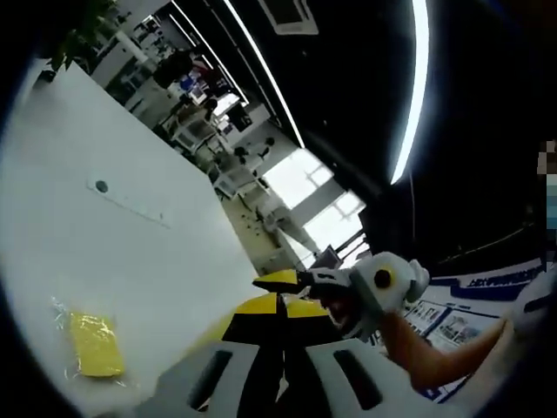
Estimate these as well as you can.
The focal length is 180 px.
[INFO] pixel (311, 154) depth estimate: 18.7 feet.
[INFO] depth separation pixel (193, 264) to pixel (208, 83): 6.6 feet.
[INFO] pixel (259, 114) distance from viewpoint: 20.1 feet.
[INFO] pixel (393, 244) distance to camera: 3.2 feet.
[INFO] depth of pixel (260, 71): 13.6 feet.
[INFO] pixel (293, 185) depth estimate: 17.9 feet.
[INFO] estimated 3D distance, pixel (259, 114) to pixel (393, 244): 21.4 feet.
